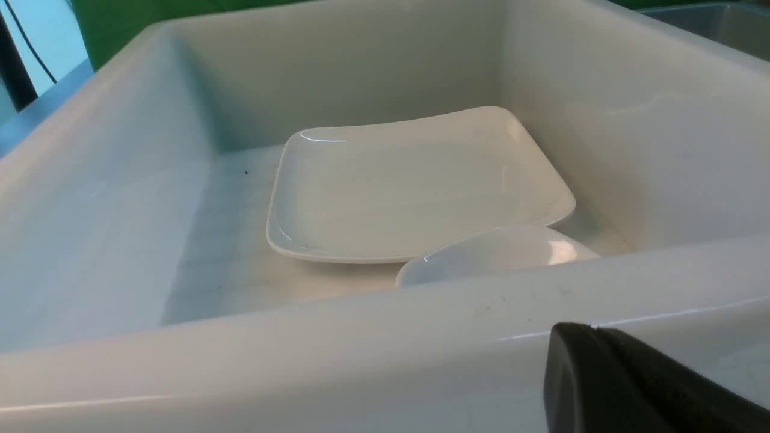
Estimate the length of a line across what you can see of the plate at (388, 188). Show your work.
True span ≈ 23.3 cm
Opposite edges: (270, 206), (554, 170)
Span in the image = √((554 - 270)² + (206 - 170)²) = 286 px
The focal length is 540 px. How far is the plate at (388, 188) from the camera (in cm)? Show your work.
Distance from the camera = focal length · true span / span in the image = 540 · 23.3 / 286 = 44.0 cm
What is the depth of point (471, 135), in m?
0.541
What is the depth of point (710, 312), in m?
0.147
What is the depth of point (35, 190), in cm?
26.5
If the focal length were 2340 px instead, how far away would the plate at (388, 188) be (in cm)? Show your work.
Distance from the camera = focal length · true span / span in the image = 2340 · 23.3 / 286 = 190.6 cm
